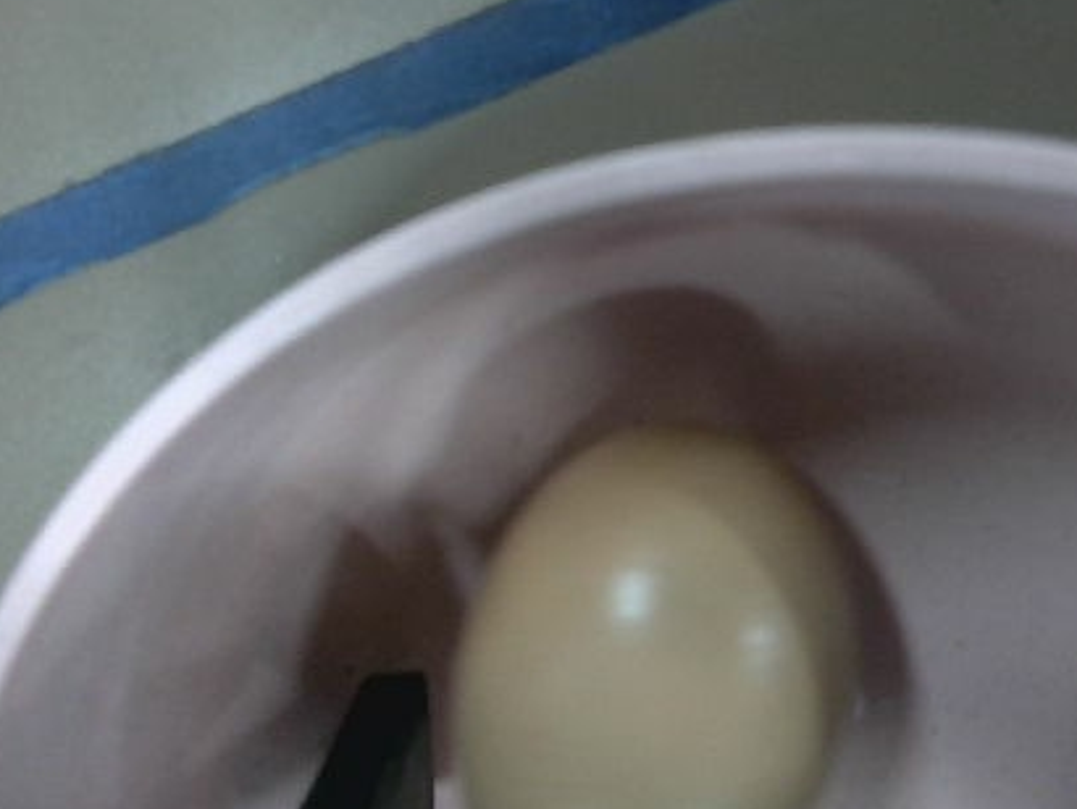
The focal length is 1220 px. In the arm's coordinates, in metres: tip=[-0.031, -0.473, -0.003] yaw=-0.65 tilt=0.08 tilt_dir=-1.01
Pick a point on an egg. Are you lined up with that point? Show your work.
Egg: pixel (642, 671)
Spot straight below the gripper: (755, 714)
Offset right in the image ≈ -0.015 m
Offset up in the image ≈ 0.014 m
Image right, in the arm's axes = (cos(yaw), sin(yaw)) = (cos(-0.65), sin(-0.65)) = (0.796, -0.605)
Image up, in the arm's axes = (-sin(yaw), cos(yaw)) = (0.605, 0.796)
Move = offset right × image right + offset up × image up = -0.015 × (0.796, -0.605) + 0.014 × (0.605, 0.796) = (-0.003, 0.020) m
Target = tip + move = (-0.031, -0.473) + (-0.003, 0.020) = (-0.034, -0.453) m
Distance to move = √((-0.003)² + 0.020²) = 0.02022 m
Lined up (within 0.02 m)? 0.02022 ≥ 0.02, so no
